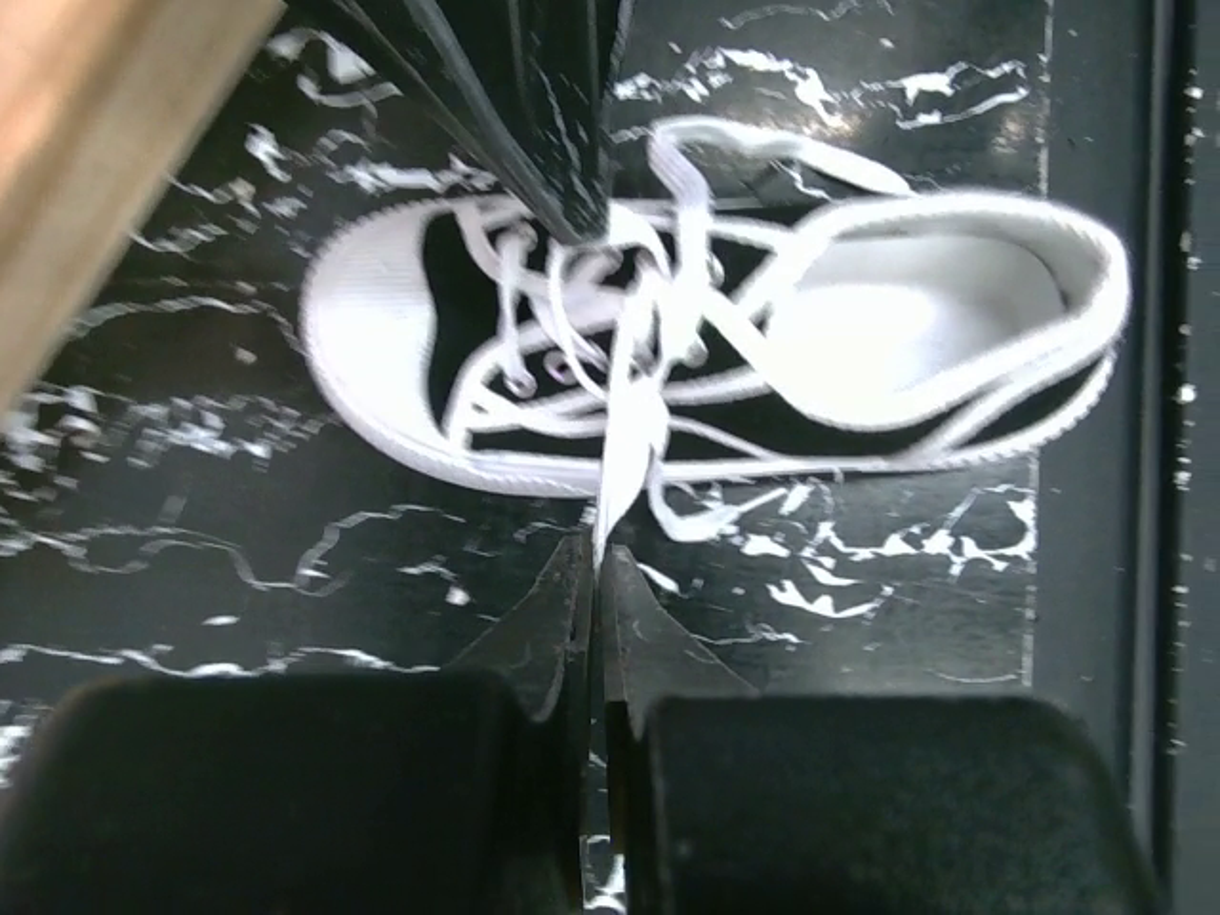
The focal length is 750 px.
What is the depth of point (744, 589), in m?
0.257
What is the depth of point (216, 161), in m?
0.293
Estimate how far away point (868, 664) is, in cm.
25.0
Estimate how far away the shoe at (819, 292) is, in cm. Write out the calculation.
Actual span ~ 21.4 cm
Edge pixels: (347, 421), (1092, 219)
Span in pixels = sqrt((1092 - 347)**2 + (421 - 219)**2) = 772 px
Distance from the camera = focal length * actual span / span in pixels = 750 * 21.4 / 772 = 20.8 cm
